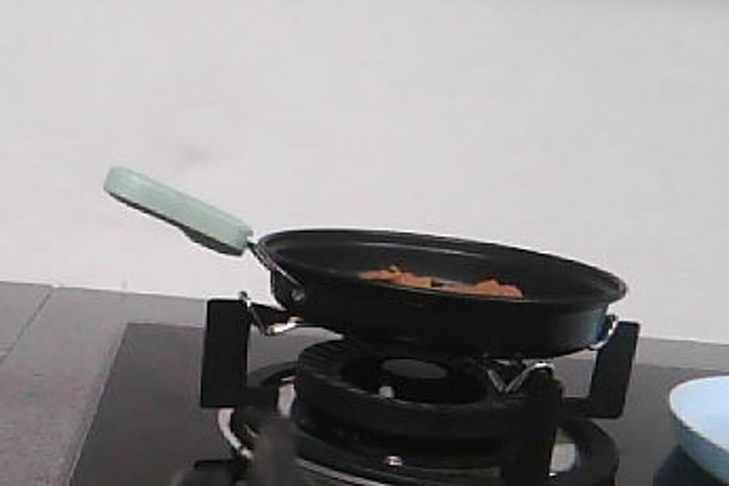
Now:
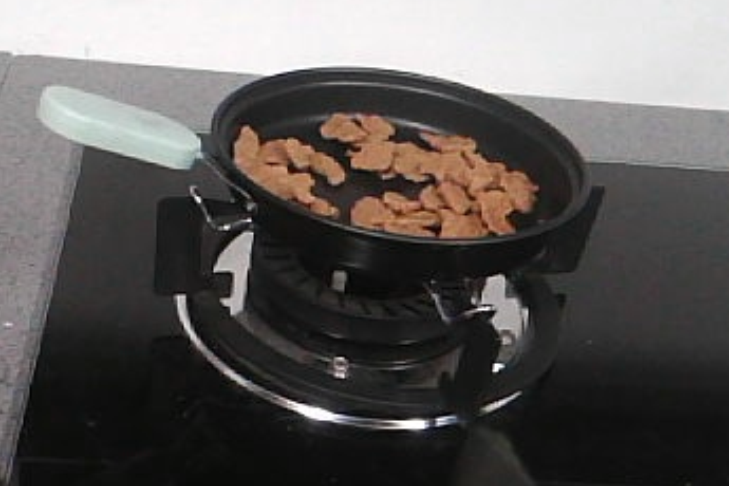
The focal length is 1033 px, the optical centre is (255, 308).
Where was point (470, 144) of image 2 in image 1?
[502, 287]
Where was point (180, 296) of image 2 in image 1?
[225, 410]
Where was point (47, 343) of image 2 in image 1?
[88, 453]
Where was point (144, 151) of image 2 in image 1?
[202, 221]
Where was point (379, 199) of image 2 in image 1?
hidden
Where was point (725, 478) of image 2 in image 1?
out of view
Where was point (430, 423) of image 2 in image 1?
out of view
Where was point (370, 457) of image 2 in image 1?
out of view
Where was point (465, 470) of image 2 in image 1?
on the gripper
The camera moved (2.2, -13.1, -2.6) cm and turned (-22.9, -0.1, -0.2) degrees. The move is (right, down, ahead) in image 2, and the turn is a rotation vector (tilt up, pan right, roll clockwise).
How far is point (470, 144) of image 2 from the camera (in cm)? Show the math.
Same point in image 1: (502, 287)
Lens distortion: small
Corrected for the turn = (502, 287) rotated by (22.9, 0.1, 0.2) degrees = (528, -152)
Parallax in y = -152 - 144 = -296 px
Pixels from centre = -152 - 308 = -460 px
Depth = (focal length · move down - pixels from centre · move ahead) / parallax = (1033 · (-13.1) - (-460) · (-2.6)) / (-296) = (-13532.3 - 1196) / (-296) = -14728.3 / (-296) = 49.8 cm
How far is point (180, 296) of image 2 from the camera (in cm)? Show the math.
Same point in image 1: (225, 410)
Lens distortion: small
Corrected for the turn = (225, 410) rotated by (22.9, 0.1, 0.2) degrees = (226, -13)
Parallax in y = -13 - 296 = -309 px
Pixels from centre = -13 - 308 = -321 px
Depth = (focal length · move down - pixels from centre · move ahead) / parallax = (1033 · (-13.1) - (-321) · (-2.6)) / (-309) = (-13532.3 - 834.6) / (-309) = -14366.9 / (-309) = 46.5 cm
